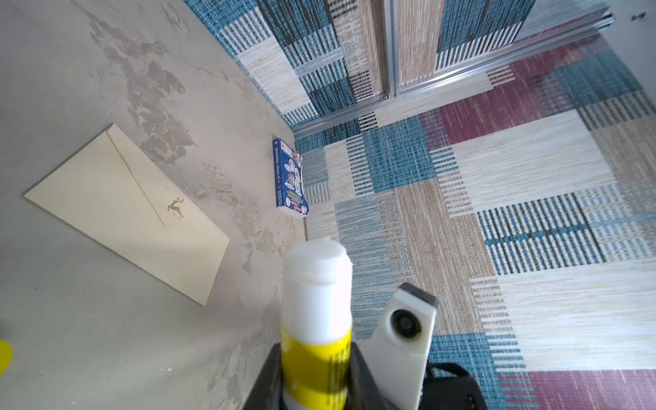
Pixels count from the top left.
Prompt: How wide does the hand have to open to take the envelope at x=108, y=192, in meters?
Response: It's about 0.107 m across.

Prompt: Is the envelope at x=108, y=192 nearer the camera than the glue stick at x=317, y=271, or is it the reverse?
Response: The glue stick is nearer.

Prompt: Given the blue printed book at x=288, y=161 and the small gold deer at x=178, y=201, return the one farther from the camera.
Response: My answer is the blue printed book.

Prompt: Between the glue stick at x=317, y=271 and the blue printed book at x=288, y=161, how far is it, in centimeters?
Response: 62.1 cm

